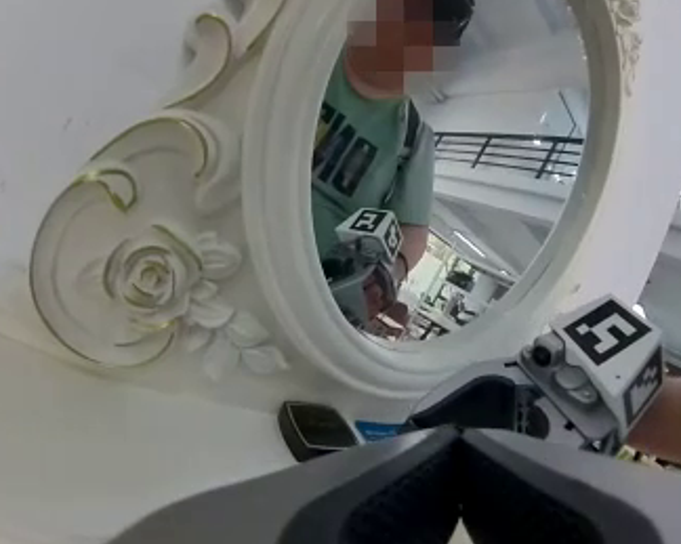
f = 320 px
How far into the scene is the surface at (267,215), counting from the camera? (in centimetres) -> 23.6 centimetres
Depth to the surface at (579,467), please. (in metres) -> 0.055 metres
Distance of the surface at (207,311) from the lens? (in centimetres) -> 25.4 centimetres
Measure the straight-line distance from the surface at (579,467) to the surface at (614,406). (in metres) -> 0.152 metres
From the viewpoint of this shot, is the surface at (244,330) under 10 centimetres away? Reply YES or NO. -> NO
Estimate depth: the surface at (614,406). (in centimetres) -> 14.5 centimetres
